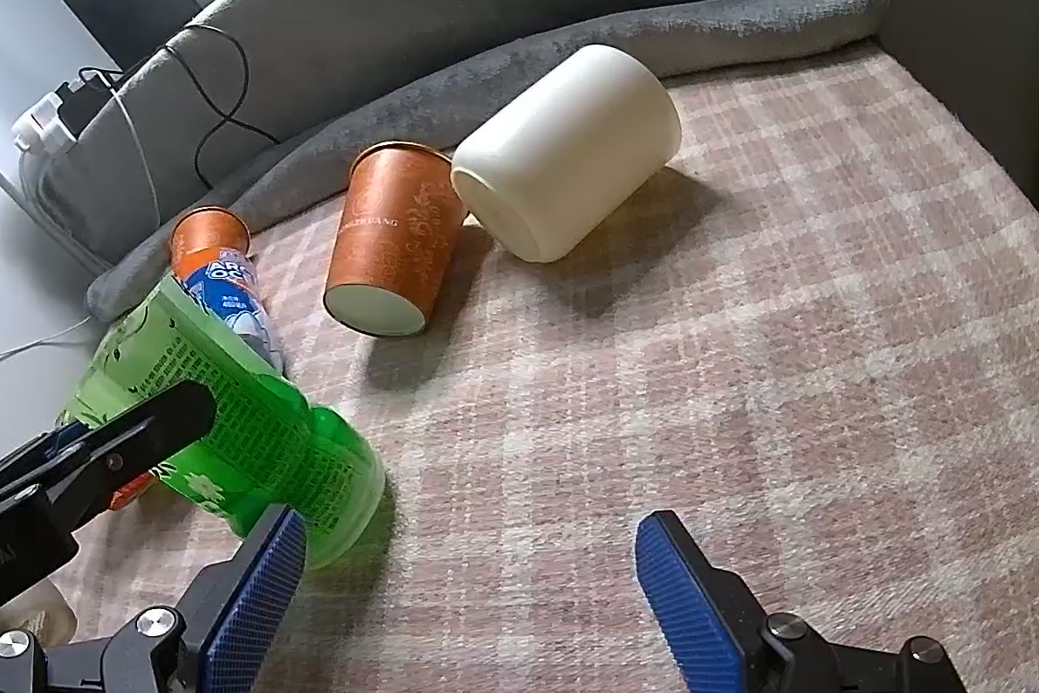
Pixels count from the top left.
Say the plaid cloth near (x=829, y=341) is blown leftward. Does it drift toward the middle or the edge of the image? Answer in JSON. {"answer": "the middle"}
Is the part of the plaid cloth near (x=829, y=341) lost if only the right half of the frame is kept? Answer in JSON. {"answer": "no"}
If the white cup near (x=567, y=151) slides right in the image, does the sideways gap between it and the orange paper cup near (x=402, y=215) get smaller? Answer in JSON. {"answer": "no"}
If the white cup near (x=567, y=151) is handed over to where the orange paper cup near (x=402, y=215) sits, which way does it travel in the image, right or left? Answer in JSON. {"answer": "left"}
